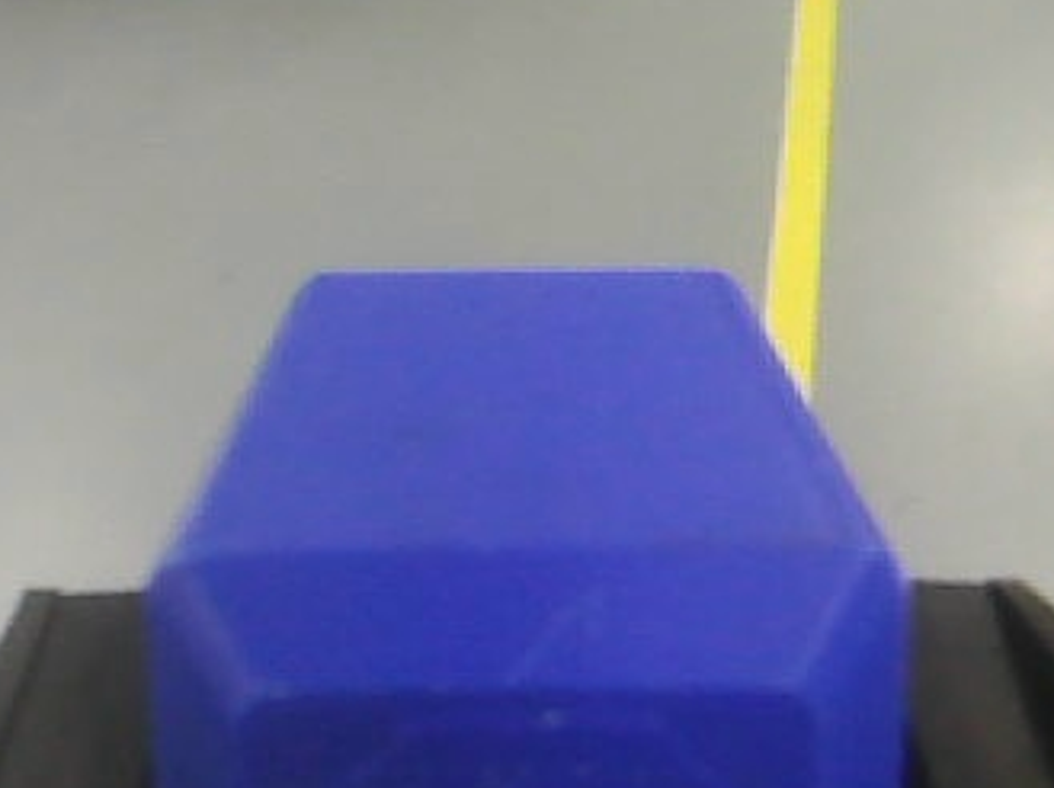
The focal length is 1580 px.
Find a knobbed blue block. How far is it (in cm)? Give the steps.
Position in the image: (530, 603)
Edges: (152, 677), (901, 677)
Span in the image = 901 - 152 = 749 px
True span ≈ 4.3 cm
Depth = focal length * true span / span in the image = 1580 * 4.3 / 749 = 9.1 cm
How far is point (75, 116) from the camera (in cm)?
206.6
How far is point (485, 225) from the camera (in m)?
1.847
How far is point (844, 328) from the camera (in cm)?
168.2
